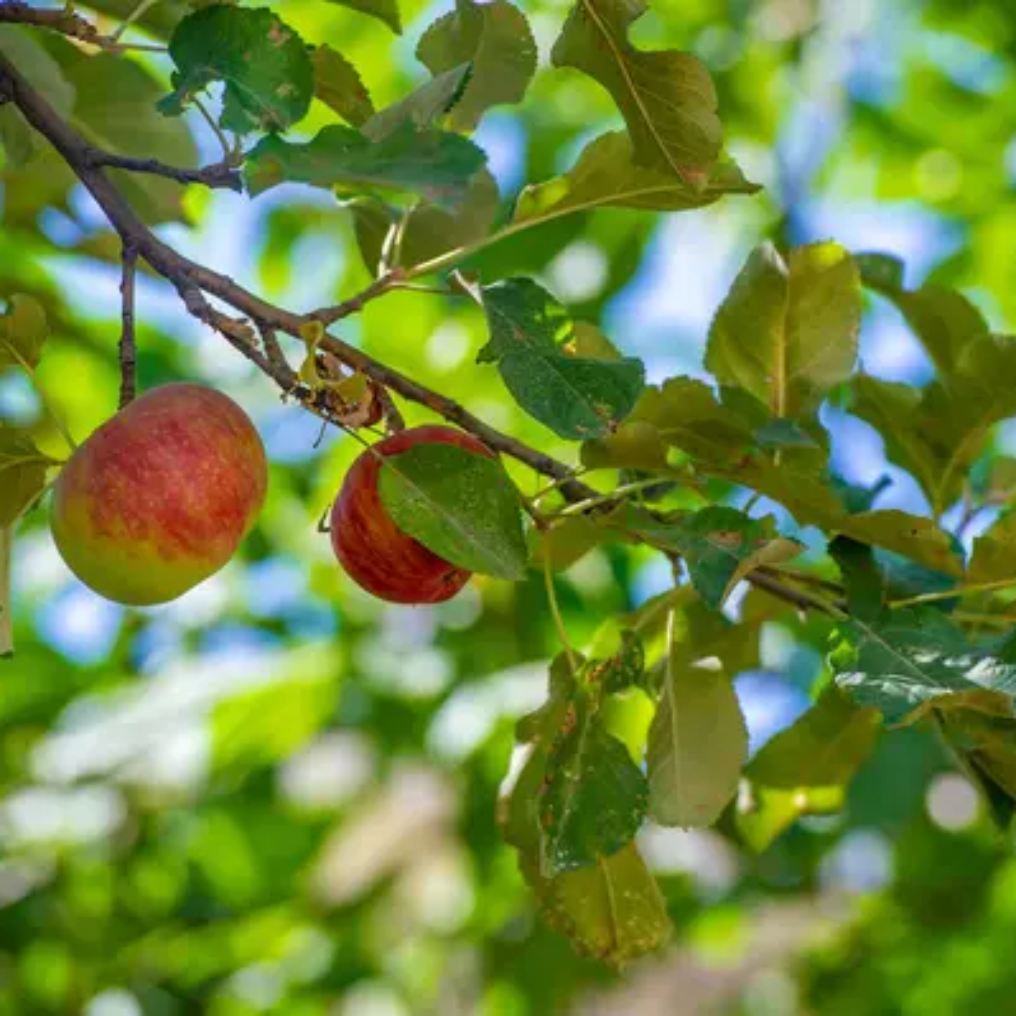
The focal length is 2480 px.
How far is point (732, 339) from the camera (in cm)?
85.6
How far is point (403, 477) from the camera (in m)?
0.732
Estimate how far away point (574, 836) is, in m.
0.747
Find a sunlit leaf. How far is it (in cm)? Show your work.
Pixel: (625, 184)
Edge pixels: (523, 189), (760, 187)
Apparent size = √((760 - 523)² + (189 - 187)²) = 237 px
Physical size ≈ 7.3 cm
Depth = focal length × physical size / apparent size = 2480 × 7.3 / 237 = 76.4 cm
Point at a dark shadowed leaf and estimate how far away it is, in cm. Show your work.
Pixel: (370, 164)
Edge pixels: (248, 161), (485, 164)
Apparent size = √((485 - 248)² + (164 - 161)²) = 237 px
Physical size ≈ 6.3 cm
Depth = focal length × physical size / apparent size = 2480 × 6.3 / 237 = 65.9 cm
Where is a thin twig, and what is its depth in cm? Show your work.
Pixel: (128, 327)
Edge pixels: (123, 408), (128, 245)
Apparent size = √((128 - 123)² + (408 - 245)²) = 163 px
Physical size ≈ 4.9 cm
Depth = focal length × physical size / apparent size = 2480 × 4.9 / 163 = 74.6 cm
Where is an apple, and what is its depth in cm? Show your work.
Pixel: (159, 495)
Edge pixels: (82, 579), (240, 408)
Apparent size = √((240 - 82)² + (579 - 408)²) = 233 px
Physical size ≈ 7.0 cm
Depth = focal length × physical size / apparent size = 2480 × 7.0 / 233 = 74.5 cm
